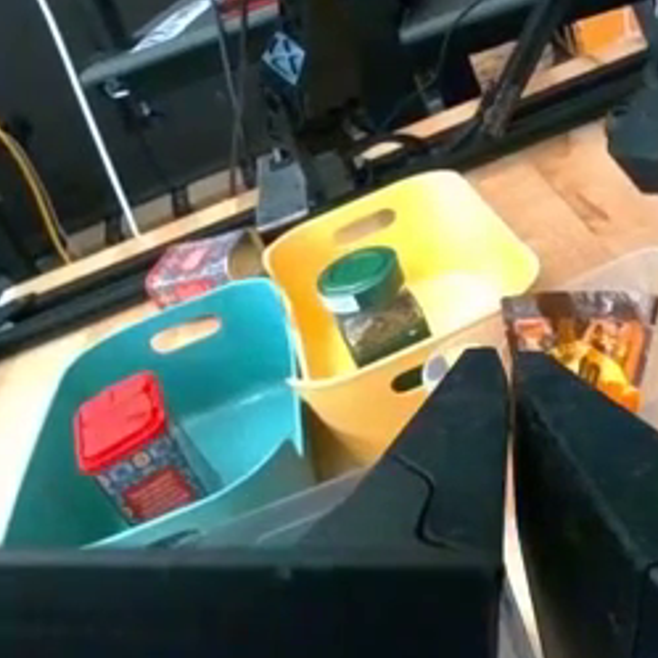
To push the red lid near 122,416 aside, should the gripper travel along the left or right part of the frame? left
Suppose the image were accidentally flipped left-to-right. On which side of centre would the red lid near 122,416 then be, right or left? right
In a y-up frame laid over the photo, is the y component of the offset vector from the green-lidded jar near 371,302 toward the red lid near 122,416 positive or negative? negative
